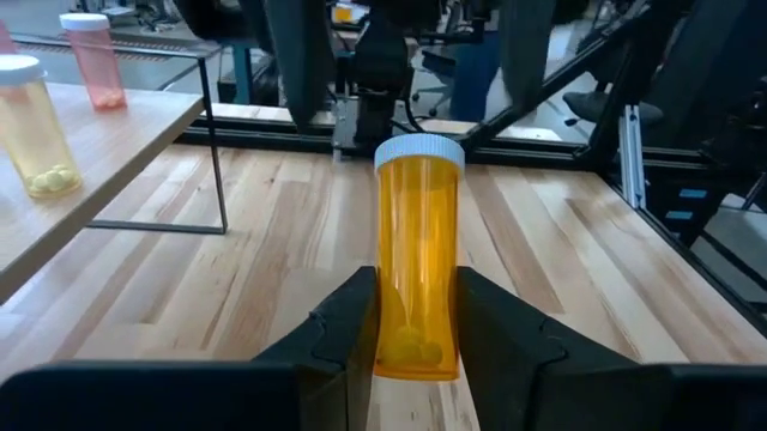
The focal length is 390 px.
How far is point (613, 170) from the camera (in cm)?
59.9
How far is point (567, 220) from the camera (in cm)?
49.3
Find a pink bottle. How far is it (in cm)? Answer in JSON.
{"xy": [86, 25], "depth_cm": 26.0}
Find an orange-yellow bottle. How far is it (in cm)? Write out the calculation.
Position in the image: (420, 157)
Edge pixels: (418, 378), (419, 134)
Apparent span = sqrt((419 - 418)^2 + (378 - 134)^2) = 244 px
Real span ≈ 6.0 cm
Depth = focal length * real span / apparent span = 390 * 6.0 / 244 = 9.6 cm
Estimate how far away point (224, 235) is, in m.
0.409
